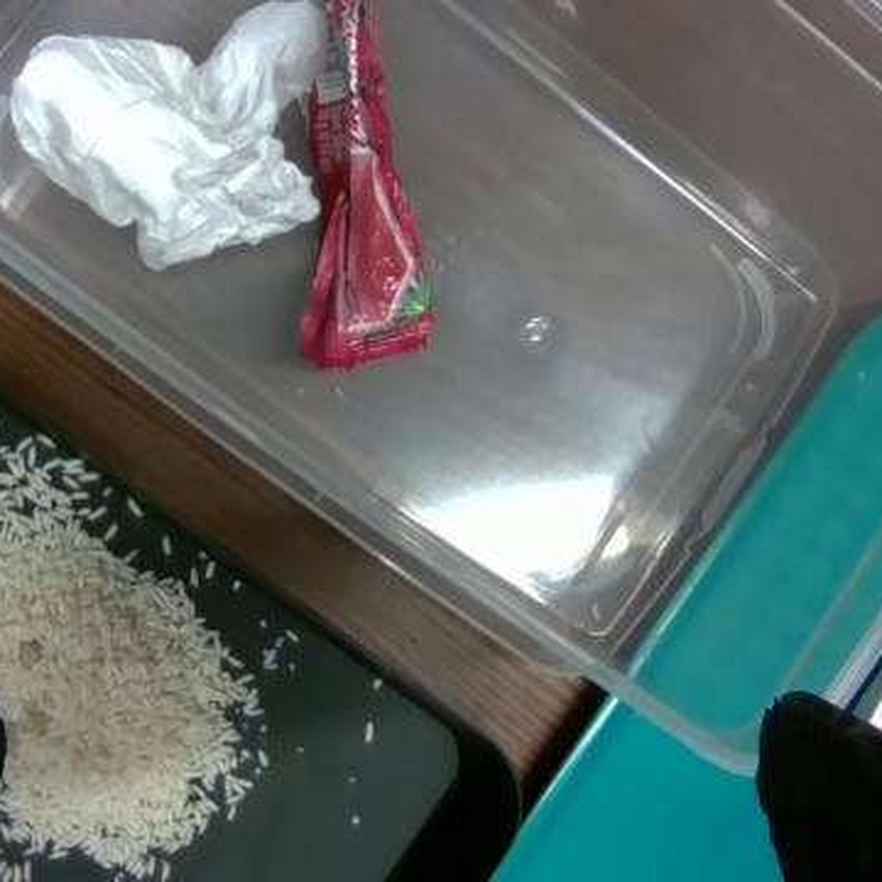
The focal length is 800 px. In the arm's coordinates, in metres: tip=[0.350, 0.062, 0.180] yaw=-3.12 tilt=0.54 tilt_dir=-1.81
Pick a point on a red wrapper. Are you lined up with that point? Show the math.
Red wrapper: at (368, 309)
Where the gripper would land: (301, 576)
Gap right in the image ≈ 0.019 m
Gap up in the image ≈ 0.088 m
Image right, in the arm's axes = (cos(yaw), sin(yaw)) = (cos(-3.12), sin(-3.12)) = (-1.000, -0.022)
Image up, in the arm's axes = (-sin(yaw), cos(yaw)) = (0.022, -1.000)
Move = gap right * image right + gap up * image up = 0.019 * (-1.000, -0.022) + 0.088 * (0.022, -1.000) = (-0.017, -0.088) m
New position = tip + move = (0.350, 0.062) + (-0.017, -0.088) = (0.333, -0.026) m
Distance to move = sqrt((-0.017)^2 + (-0.088)^2) = 0.090 m
Lined up (within 0.02 m)? 0.090 >= 0.02, so no
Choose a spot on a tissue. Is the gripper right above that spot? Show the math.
Tissue: at (145, 126)
Where the gripper would land: (301, 576)
Gap right in the image ≈ -0.047 m
Gap up in the image ≈ 0.130 m
Image right, in the arm's axes = (cos(yaw), sin(yaw)) = (cos(-3.12), sin(-3.12)) = (-1.000, -0.022)
Image up, in the arm's axes = (-sin(yaw), cos(yaw)) = (0.022, -1.000)
Move = gap right * image right + gap up * image up = -0.047 * (-1.000, -0.022) + 0.130 * (0.022, -1.000) = (0.050, -0.129) m
New position = tip + move = (0.350, 0.062) + (0.050, -0.129) = (0.400, -0.067) m
Distance to move = sqrt(0.050^2 + (-0.129)^2) = 0.138 m
Lined up (within 0.02 m)? 0.138 >= 0.02, so no
